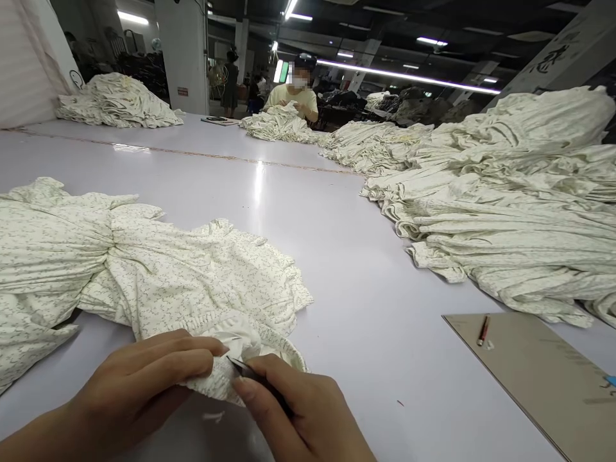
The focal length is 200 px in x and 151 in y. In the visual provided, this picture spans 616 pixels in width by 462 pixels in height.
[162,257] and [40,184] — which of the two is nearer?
[162,257]

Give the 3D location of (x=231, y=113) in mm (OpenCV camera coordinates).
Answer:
(-1754, -3595, 4330)

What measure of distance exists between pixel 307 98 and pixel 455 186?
153.4 centimetres

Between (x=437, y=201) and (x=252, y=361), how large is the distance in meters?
0.73

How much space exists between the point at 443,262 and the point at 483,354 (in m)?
0.26

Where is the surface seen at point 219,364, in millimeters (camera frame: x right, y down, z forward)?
(-64, 131, 135)

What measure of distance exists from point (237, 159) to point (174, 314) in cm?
93.1

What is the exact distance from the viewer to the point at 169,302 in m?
0.23

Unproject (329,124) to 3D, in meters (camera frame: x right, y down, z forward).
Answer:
(0.426, -3.242, 4.861)

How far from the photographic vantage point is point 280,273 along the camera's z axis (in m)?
0.32

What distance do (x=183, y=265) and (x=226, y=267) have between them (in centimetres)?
7.2

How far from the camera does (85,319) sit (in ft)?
0.79

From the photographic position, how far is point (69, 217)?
0.661 ft

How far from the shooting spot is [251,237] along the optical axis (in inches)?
16.84

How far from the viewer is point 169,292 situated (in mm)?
235

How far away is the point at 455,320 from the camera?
506mm

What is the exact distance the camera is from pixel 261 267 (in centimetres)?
31.7

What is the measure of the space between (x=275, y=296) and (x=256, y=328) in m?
0.06

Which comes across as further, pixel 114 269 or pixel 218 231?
pixel 218 231

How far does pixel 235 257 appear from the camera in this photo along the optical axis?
326mm
